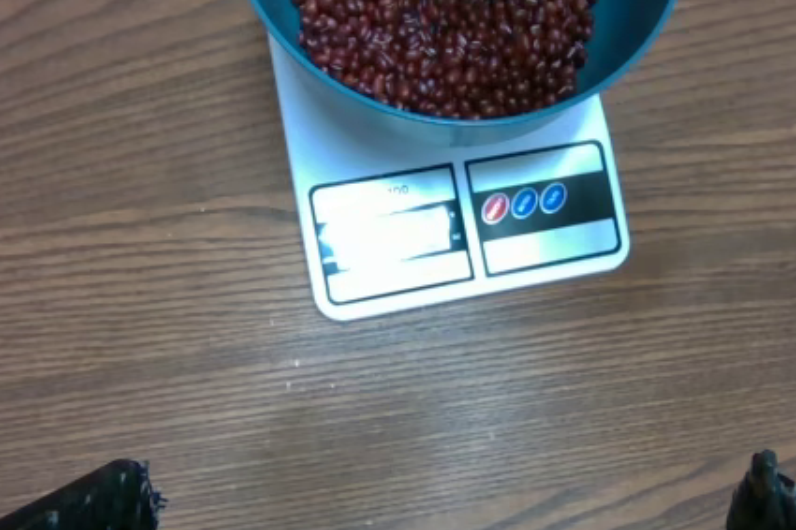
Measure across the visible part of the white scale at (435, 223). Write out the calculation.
Physical size ≈ 15.1 cm
Edges: (294, 183), (606, 126)
Apparent size = √((606 - 294)² + (183 - 126)²) = 317 px
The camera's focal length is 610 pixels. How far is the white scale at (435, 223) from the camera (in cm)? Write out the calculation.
Distance from the camera = focal length · physical size / apparent size = 610 · 15.1 / 317 = 29.1 cm
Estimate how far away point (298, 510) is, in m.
0.277
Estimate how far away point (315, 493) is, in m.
0.278
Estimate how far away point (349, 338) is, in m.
0.291
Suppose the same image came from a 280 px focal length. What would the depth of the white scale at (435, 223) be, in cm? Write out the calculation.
Distance from the camera = focal length · physical size / apparent size = 280 · 15.1 / 317 = 13.3 cm
